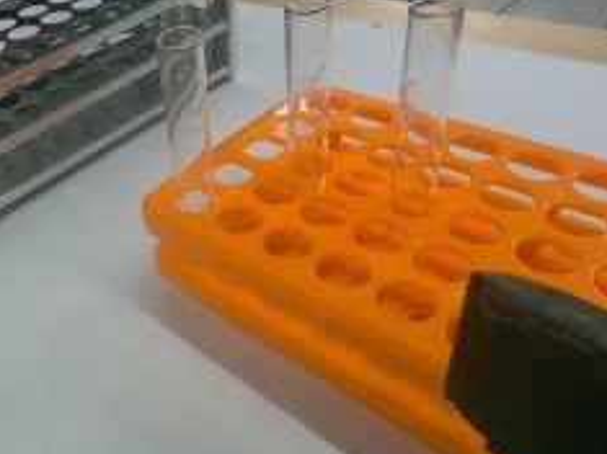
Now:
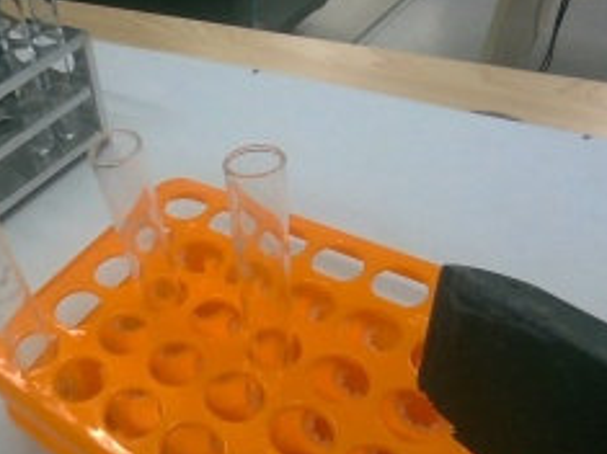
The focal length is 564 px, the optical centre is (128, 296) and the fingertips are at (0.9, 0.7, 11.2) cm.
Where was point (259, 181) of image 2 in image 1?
[435, 22]
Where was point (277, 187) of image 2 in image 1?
[445, 31]
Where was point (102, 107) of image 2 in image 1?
[233, 43]
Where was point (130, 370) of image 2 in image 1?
[283, 215]
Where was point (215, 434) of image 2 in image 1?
[364, 260]
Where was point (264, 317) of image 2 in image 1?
[404, 184]
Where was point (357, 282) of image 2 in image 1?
[493, 163]
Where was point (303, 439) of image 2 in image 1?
[444, 268]
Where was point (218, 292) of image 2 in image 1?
[361, 166]
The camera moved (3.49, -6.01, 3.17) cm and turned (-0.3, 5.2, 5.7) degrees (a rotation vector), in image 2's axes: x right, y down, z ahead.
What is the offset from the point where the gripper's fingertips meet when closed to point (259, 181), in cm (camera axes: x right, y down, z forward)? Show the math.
Same point in image 1: (435, 22)
Lens distortion: small
Without the rotation = (435, 22) rotated by (0.3, -5.2, -5.7) degrees = (345, 4)
Parallax in y = 4 - 181 = -177 px
Pixels from centre = 4 - 296 = -292 px
Depth = (focal length * move down - pixels from centre * move ahead) / parallax = (564 * (-6.01) - (-292) * 3.17) / (-177) = (-3389.64 - (-925.64)) / (-177) = -2464 / (-177) = 13.9 cm
Right of the camera = (x - centre x) * depth / focal length = (259 - 128) * 13.9 / 564 = 3.2 cm
Down from the camera = (y - centre y) * depth / focal length = (181 - 296) * 13.9 / 564 = -2.8 cm
From the fingertips = (right, down, depth) - fingertips = (3.2, -2.8, 13.9) - (0.9, 0.7, 11.2) = (2.3, -3.5, 2.7) cm
Would closing now pinch that exact spot? no
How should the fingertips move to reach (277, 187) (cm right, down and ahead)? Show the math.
Same point in image 1: (445, 31)
Lens distortion: small
Without the rotation = (445, 31) rotated by (0.3, -5.2, -5.7) degrees = (355, 12)
Parallax in y = 12 - 187 = -175 px
Pixels from centre = 12 - 296 = -284 px
Depth = (focal length * move down - pixels from centre * move ahead) / parallax = (564 * (-6.01) - (-284) * 3.17) / (-175) = (-3389.64 - (-900.28)) / (-175) = -2489.36 / (-175) = 14.2 cm
Right of the camera = (x - centre x) * depth / focal length = (277 - 128) * 14.2 / 564 = 3.8 cm
Down from the camera = (y - centre y) * depth / focal length = (187 - 296) * 14.2 / 564 = -2.7 cm
From the fingertips = (right, down, depth) - fingertips = (3.8, -2.7, 14.2) - (0.9, 0.7, 11.2) = (2.9, -3.4, 3.0) cm
Would closing now pinch that exact spot? no
